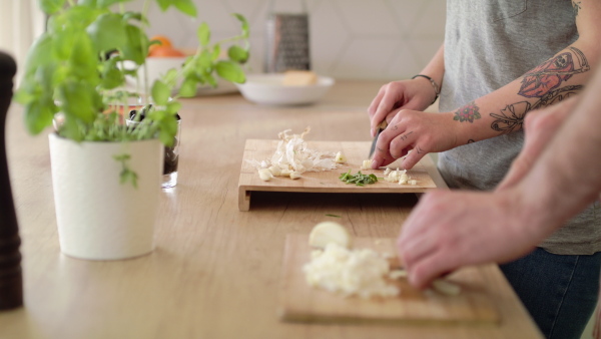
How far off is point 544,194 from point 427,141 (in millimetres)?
542

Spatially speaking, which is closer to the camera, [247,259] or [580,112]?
[580,112]

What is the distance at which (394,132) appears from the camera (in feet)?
4.16

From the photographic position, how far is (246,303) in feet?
2.69

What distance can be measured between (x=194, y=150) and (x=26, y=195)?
465mm

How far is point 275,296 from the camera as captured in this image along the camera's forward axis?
2.75 feet

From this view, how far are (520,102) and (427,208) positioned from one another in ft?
1.86

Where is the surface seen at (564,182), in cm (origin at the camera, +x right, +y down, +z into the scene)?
(28, 1, 72)

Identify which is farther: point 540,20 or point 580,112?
point 540,20

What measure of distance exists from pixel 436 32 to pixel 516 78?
1777 mm

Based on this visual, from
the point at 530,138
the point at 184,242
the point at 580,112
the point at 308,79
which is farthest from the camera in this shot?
the point at 308,79

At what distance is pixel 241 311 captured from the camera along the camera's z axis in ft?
2.62

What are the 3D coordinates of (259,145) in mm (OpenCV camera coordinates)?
(-87, -50, 1448)

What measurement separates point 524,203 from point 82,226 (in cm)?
57

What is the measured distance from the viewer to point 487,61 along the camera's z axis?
4.61 ft

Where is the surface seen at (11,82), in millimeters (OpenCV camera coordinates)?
(-334, -100, 779)

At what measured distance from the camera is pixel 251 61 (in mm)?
3119

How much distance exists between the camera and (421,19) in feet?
9.96

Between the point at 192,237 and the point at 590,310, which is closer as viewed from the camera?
the point at 192,237

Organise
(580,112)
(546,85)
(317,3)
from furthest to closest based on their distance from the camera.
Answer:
(317,3)
(546,85)
(580,112)

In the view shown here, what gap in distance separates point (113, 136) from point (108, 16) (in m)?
0.16

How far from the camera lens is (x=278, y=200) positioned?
1.24 meters

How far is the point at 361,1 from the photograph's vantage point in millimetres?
2984
